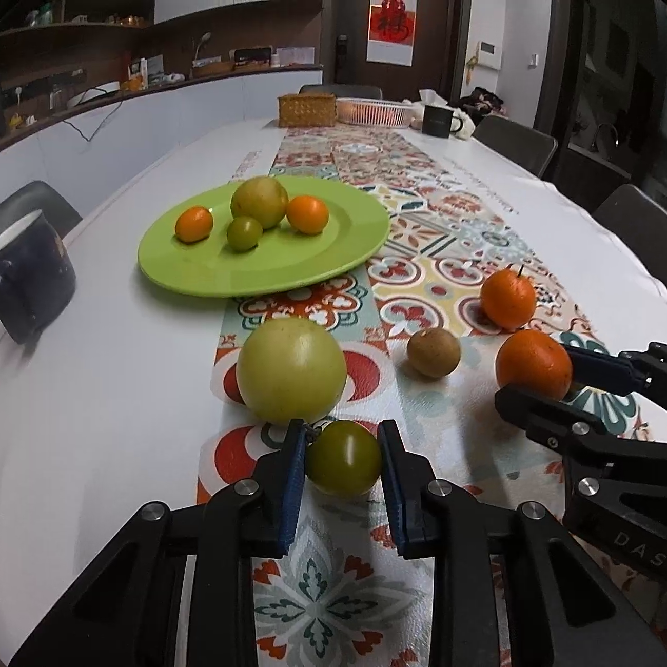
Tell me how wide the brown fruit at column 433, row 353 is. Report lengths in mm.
Approximately 29 millimetres.

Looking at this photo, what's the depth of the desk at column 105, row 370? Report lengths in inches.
The camera is 6.3 inches from the desk at column 105, row 370.

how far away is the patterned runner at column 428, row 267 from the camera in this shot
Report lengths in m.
Roughly 0.239 metres.

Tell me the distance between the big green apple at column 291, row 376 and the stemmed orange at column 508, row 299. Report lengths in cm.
Best guess: 14.3 centimetres.

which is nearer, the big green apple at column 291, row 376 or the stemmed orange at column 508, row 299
It looks like the big green apple is nearer.

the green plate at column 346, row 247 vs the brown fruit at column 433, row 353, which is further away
The green plate is the more distant one.

